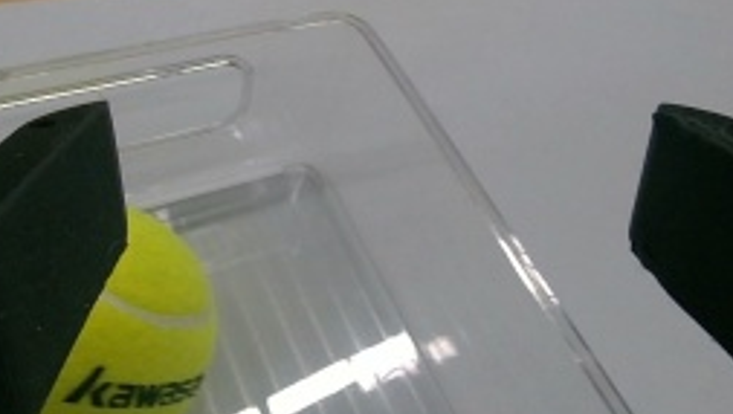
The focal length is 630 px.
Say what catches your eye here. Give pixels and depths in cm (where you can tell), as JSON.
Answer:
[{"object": "yellow-green tennis ball", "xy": [146, 345], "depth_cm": 14.1}, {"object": "clear plastic tray", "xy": [534, 279]}]

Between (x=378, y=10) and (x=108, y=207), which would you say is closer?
(x=108, y=207)

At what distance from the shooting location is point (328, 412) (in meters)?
0.200

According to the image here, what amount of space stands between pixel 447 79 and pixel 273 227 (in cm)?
12.2

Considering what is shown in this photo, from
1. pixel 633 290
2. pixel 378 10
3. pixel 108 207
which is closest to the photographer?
pixel 108 207

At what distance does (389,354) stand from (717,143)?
5.83 inches

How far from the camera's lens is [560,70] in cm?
32.6

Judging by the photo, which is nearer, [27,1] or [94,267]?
[94,267]

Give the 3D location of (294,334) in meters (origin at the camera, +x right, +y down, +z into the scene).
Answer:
(-0.025, 0.043, 0.212)

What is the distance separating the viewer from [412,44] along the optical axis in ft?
1.024

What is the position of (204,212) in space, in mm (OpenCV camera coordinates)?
(-60, 2, 230)

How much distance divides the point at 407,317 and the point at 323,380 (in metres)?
0.039

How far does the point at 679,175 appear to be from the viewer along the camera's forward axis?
91mm

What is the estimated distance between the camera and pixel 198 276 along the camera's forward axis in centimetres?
16.0

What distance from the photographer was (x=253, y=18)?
0.977 feet

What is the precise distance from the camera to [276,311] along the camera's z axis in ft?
0.705

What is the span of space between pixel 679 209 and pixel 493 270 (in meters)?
0.156

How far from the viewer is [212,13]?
294 mm
